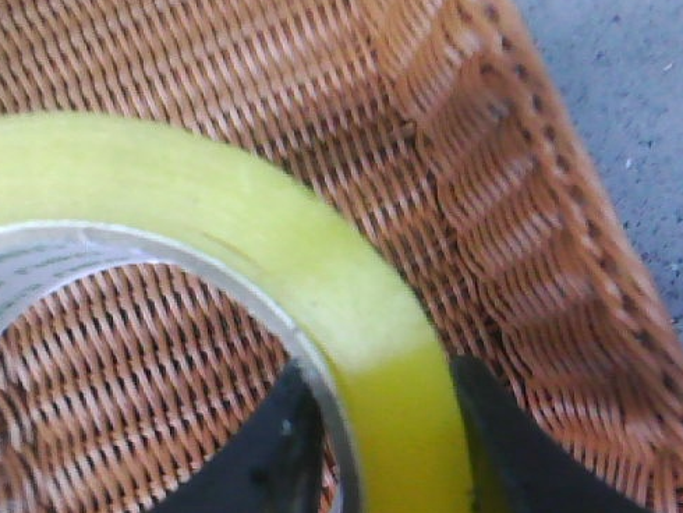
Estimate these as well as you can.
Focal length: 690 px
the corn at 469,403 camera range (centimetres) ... no corn in this image
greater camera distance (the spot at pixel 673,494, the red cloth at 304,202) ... not in view
